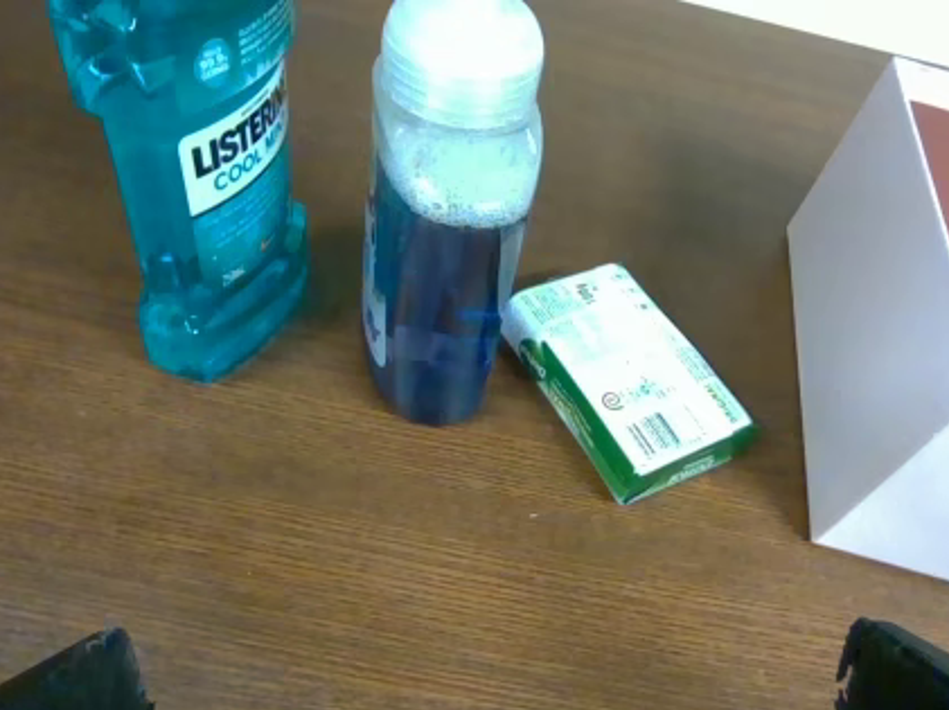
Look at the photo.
Prompt: Q: lateral offset of the teal mouthwash bottle from the end effector's fingertips. A rough figure will do. Reply in plain English.
Response: 8 cm to the left, more or less.

Prompt: What is the projected distance from the fingertips to the teal mouthwash bottle along the approach direction? A rough figure will do. Reply in plain English.
Response: 12 cm forward.

